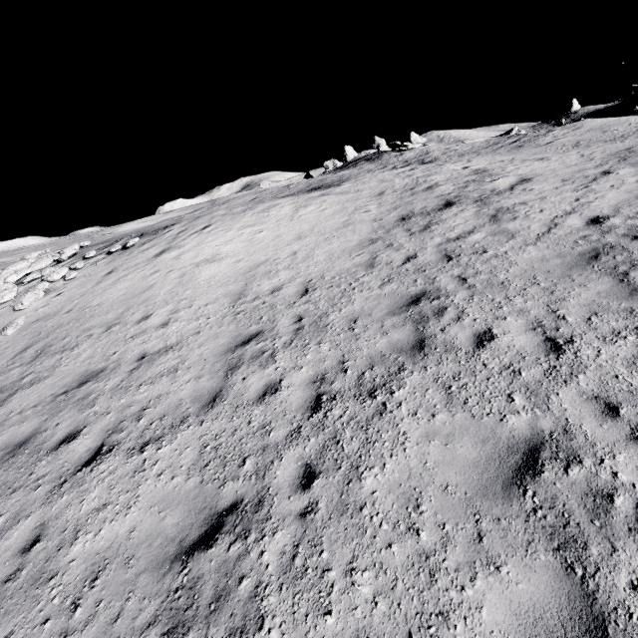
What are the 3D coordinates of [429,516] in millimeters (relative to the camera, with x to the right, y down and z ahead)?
(1267, 2275, 3668)

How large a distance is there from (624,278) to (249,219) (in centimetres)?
1341

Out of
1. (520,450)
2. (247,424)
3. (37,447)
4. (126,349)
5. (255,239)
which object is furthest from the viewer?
(255,239)

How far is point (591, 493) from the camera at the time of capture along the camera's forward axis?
137 inches

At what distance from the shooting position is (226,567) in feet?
12.3

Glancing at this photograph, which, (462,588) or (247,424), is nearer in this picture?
(462,588)

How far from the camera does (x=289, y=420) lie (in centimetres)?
539

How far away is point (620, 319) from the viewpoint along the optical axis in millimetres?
5496

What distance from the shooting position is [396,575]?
330 cm

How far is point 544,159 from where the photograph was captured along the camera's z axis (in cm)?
1825

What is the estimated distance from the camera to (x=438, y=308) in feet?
23.0

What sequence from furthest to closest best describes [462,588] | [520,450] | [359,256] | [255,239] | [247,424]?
[255,239], [359,256], [247,424], [520,450], [462,588]

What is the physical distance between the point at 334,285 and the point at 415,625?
7.16 metres

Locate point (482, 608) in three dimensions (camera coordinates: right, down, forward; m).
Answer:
(1.51, 2.67, 2.94)

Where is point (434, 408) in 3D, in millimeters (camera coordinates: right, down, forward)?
(1760, 1363, 4875)

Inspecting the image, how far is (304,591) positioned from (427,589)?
4.13 ft

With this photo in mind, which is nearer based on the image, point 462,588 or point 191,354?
point 462,588

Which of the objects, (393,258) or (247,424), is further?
(393,258)

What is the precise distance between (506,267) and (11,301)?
1883cm

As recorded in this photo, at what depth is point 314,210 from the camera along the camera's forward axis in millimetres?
15234

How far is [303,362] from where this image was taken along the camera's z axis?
6570 mm

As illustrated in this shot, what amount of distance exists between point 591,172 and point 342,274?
38.4 ft

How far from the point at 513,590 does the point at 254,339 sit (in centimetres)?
612
